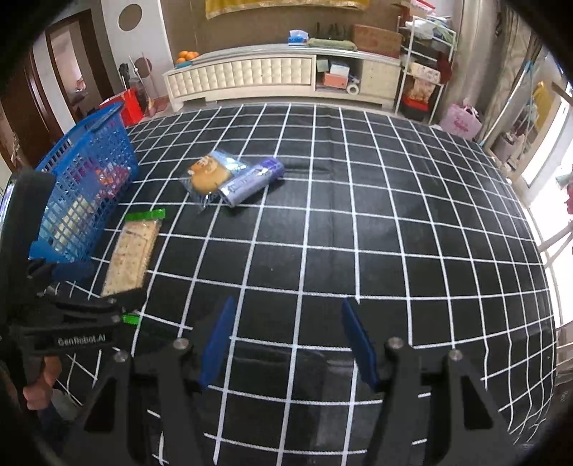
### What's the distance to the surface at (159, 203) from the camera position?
The camera sees the surface at (159, 203) at a depth of 251 mm.

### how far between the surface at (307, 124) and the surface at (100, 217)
A string stretched from the surface at (307, 124) to the surface at (100, 217) would measure 359 mm.

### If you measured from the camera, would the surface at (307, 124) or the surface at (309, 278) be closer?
Of the surface at (307, 124) and the surface at (309, 278), the one in front from the camera's view is the surface at (309, 278).

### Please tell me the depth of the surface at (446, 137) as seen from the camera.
The camera sees the surface at (446, 137) at a depth of 338 mm.

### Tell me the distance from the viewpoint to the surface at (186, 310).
From the look of it, the surface at (186, 310) is 179 mm from the camera.

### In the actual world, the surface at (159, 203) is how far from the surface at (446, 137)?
The direct distance between the surface at (159, 203) and the surface at (446, 137) works out to 545 mm.

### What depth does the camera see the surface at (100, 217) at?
Seen from the camera, the surface at (100, 217) lies at a depth of 221 mm.

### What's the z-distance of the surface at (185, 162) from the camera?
The distance from the camera to the surface at (185, 162) comes out to 294 mm.

